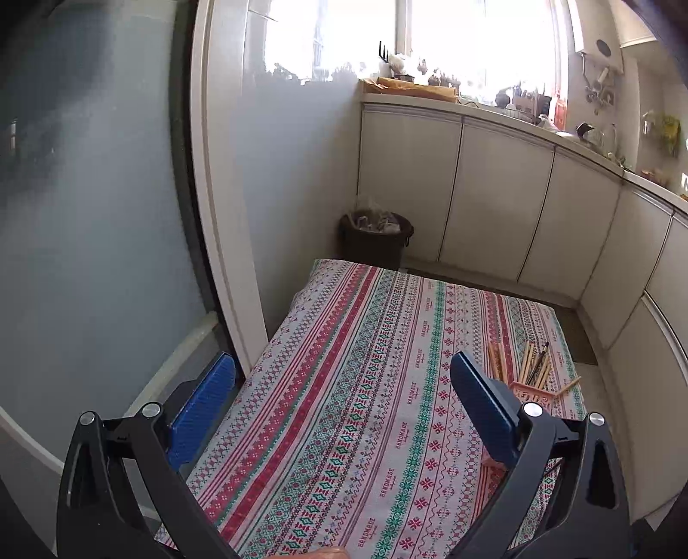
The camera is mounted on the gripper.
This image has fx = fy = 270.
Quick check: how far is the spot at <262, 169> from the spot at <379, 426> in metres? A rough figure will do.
around 0.49 metres
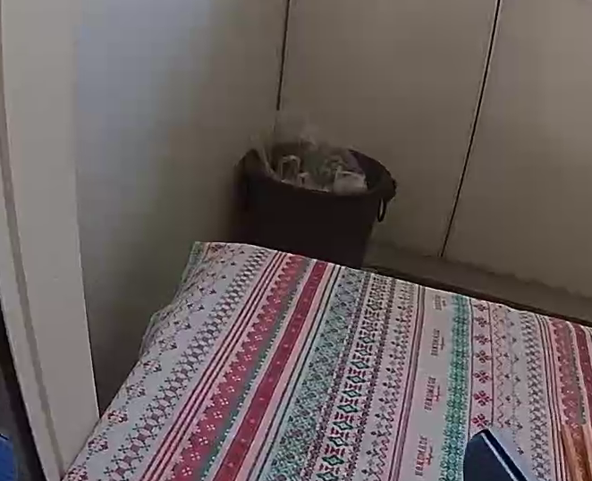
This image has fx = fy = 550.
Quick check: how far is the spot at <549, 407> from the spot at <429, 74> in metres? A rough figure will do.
around 0.72 metres
